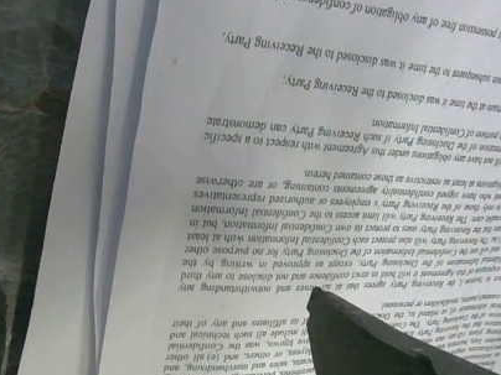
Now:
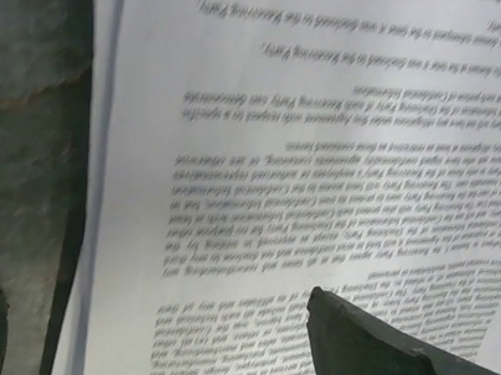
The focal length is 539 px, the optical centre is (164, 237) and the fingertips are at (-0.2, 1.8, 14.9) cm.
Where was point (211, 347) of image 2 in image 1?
[222, 364]
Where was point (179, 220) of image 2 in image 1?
[196, 237]
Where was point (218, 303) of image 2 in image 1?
[231, 321]
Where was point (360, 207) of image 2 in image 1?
[375, 236]
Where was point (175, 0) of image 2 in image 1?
[201, 31]
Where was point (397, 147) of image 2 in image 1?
[414, 180]
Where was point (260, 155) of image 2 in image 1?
[277, 180]
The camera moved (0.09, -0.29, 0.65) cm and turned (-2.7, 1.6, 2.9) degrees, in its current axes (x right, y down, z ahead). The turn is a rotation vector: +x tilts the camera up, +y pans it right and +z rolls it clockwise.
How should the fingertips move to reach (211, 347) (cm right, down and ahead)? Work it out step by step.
Match in image 1: (222, 364)
Lens distortion: small, but the parallax is too slight for a reliable depth
Depth by eye: about 18.4 cm
Right of the camera = (x - centre x) * depth / focal length = (211 - 164) * 18.4 / 539 = 1.6 cm
Down from the camera = (y - centre y) * depth / focal length = (347 - 237) * 18.4 / 539 = 3.8 cm
Offset = (right, down, depth) - fingertips = (1.6, 3.8, 18.4) - (-0.2, 1.8, 14.9) = (1.8, 2.0, 3.5) cm
Between the fingers? no
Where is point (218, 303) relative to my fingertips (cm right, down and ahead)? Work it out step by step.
Match in image 1: (231, 321)
Lens distortion: small, but the parallax is too slight for a reliable depth
Depth by eye: about 17.7 cm
Right of the camera = (x - centre x) * depth / focal length = (218 - 164) * 17.7 / 539 = 1.8 cm
Down from the camera = (y - centre y) * depth / focal length = (303 - 237) * 17.7 / 539 = 2.2 cm
Offset = (right, down, depth) - fingertips = (1.8, 2.2, 17.7) - (-0.2, 1.8, 14.9) = (2.0, 0.4, 2.8) cm
Between the fingers? no
